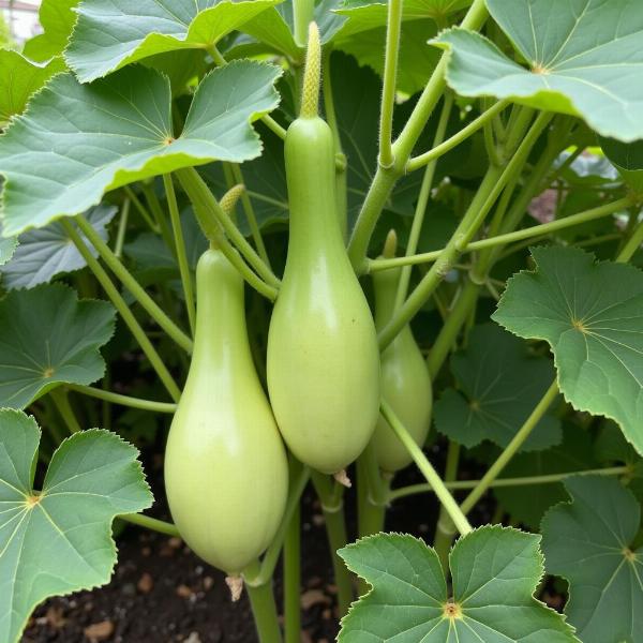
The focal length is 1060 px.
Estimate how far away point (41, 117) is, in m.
0.80
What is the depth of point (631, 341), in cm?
85.5
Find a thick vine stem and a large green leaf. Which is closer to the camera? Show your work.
Thick vine stem: pixel (133, 285), depth ≈ 92.0 cm
Large green leaf: pixel (473, 601), depth ≈ 78.5 cm
Depths: 78.5 < 92.0
Closer: large green leaf
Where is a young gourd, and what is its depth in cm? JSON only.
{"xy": [318, 308], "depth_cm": 80.0}
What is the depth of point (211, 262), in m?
0.86
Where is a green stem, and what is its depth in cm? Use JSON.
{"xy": [508, 235], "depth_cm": 86.8}
